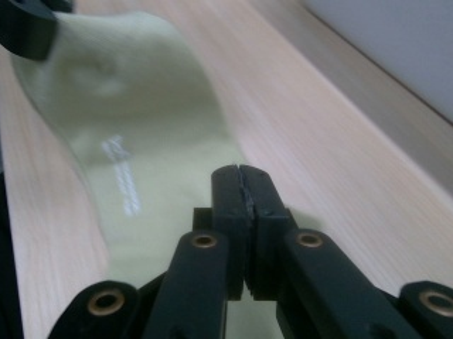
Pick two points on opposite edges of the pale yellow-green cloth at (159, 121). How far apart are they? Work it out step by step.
True span ≈ 8.5 cm
Opposite edges: (75, 160), (213, 98)
Span in the image = √((213 − 75)² + (160 − 98)²) = 151 px
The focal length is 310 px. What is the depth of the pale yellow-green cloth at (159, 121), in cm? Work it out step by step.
Distance from the camera = focal length × true span ÷ span in the image = 310 × 8.5 ÷ 151 = 17.5 cm
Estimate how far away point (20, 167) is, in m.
0.173
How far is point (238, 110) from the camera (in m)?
0.181
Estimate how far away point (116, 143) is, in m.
0.169
